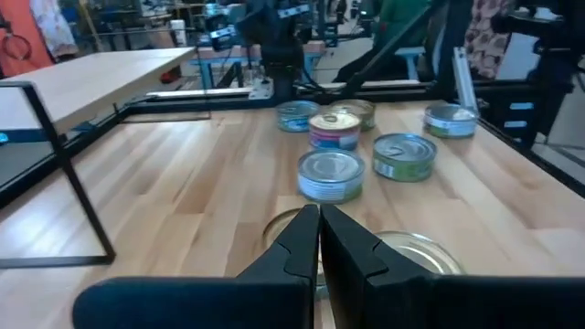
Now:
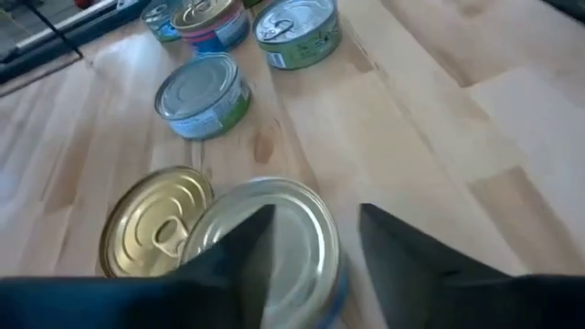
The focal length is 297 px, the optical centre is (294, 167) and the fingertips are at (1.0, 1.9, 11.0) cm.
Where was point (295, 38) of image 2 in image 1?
[409, 161]
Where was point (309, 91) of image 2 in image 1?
[410, 198]
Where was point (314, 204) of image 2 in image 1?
[439, 257]
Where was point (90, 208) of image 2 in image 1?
[220, 221]
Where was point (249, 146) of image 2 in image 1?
[362, 218]
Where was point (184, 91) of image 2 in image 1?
[317, 166]
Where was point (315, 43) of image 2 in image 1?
[419, 169]
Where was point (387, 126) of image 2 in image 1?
[473, 236]
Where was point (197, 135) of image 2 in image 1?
[319, 198]
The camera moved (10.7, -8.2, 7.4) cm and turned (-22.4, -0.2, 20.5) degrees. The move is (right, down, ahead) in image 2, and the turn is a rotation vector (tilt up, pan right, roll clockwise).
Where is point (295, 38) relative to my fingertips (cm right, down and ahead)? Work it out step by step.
In image 1: (409, 161)
Lens distortion: small
Corrected for the turn = (409, 161) rotated by (22.4, 0.2, -20.5) degrees = (391, -7)
Shift in x = 391 - 295 = 96 px
Pixels from centre = 391 - 294 = 97 px
Depth = (focal length * move right - pixels from centre * move ahead) / shift = (297 * 10.7 - 97 * 7.4) / 96 = (3177.9 - 717.8) / 96 = 2460.1 / 96 = 25.6 cm
Right of the camera = (x - centre x) * depth / focal length = (295 - 294) * 25.6 / 297 = 0.1 cm
Down from the camera = (y - centre y) * depth / focal length = (38 - 167) * 25.6 / 297 = -11.1 cm
From the fingertips = (right, down, depth) - fingertips = (0.1, -11.1, 25.6) - (1.0, 1.9, 11.0) = (-0.9, -13.0, 14.6) cm
Would the fingertips close on that exact spot? no
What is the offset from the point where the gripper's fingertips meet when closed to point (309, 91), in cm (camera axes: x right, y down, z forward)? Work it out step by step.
In image 1: (410, 198)
Lens distortion: small
Corrected for the turn = (410, 198) rotated by (22.4, 0.2, -20.5) degrees = (401, 35)
Shift in x = 401 - 309 = 92 px
Pixels from centre = 401 - 294 = 107 px
Depth = (focal length * move right - pixels from centre * move ahead) / shift = (297 * 10.7 - 107 * 7.4) / 92 = (3177.9 - 791.8) / 92 = 2386.1 / 92 = 25.9 cm
Right of the camera = (x - centre x) * depth / focal length = (309 - 294) * 25.9 / 297 = 1.3 cm
Down from the camera = (y - centre y) * depth / focal length = (91 - 167) * 25.9 / 297 = -6.6 cm
From the fingertips = (right, down, depth) - fingertips = (1.3, -6.6, 25.9) - (1.0, 1.9, 11.0) = (0.3, -8.5, 14.9) cm
Would the fingertips close on that exact spot? no
